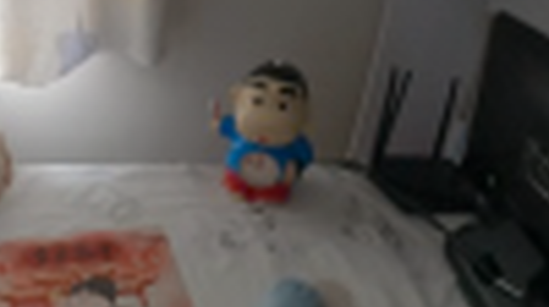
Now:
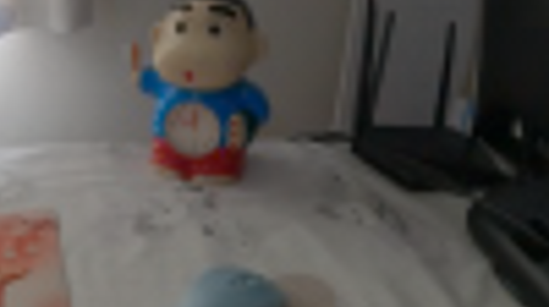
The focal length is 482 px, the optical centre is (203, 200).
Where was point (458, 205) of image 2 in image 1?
[438, 236]
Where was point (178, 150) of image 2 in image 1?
[244, 181]
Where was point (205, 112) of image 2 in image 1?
[269, 159]
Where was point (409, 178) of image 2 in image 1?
[407, 203]
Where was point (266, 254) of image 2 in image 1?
[308, 266]
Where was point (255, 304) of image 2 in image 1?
[306, 305]
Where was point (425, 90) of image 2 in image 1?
[430, 114]
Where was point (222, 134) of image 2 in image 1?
[280, 175]
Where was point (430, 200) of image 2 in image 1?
[421, 224]
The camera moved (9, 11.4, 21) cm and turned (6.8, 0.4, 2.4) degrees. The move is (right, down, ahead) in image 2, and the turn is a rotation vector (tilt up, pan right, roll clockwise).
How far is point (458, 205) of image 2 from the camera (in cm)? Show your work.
Match in image 1: (438, 236)
Lens distortion: too large to triangulate
Estimated depth: about 54.7 cm
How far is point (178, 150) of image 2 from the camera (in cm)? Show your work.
Match in image 1: (244, 181)
Lens distortion: small
Without the rotation = (244, 181) rotated by (-6.8, -0.4, -2.4) degrees = (241, 237)
Disparity in y = 237 - 150 = 87 px
Pixels from centre = 237 - 200 = 37 px
Depth = (focal length * move down - pixels from centre * move ahead) / disparity = (482 * 11.4 - 37 * 21) / 87 = (5494.8 - 777) / 87 = 4717.8 / 87 = 54.2 cm
